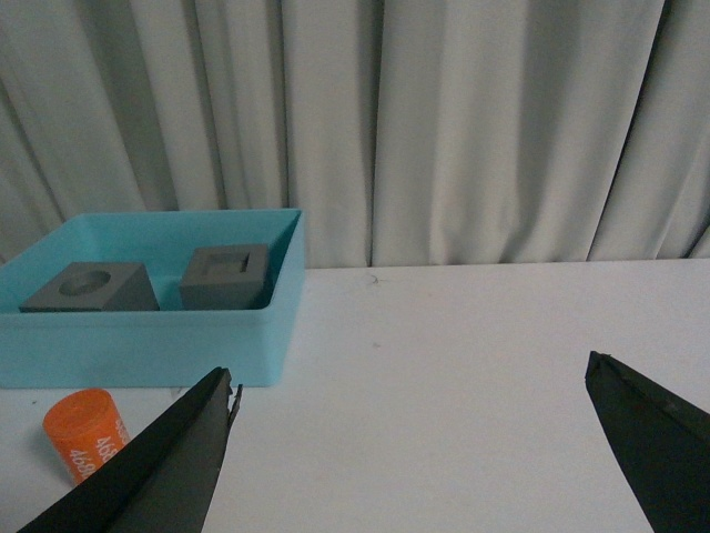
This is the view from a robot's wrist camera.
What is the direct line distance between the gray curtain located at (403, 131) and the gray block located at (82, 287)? roughly 41.5 cm
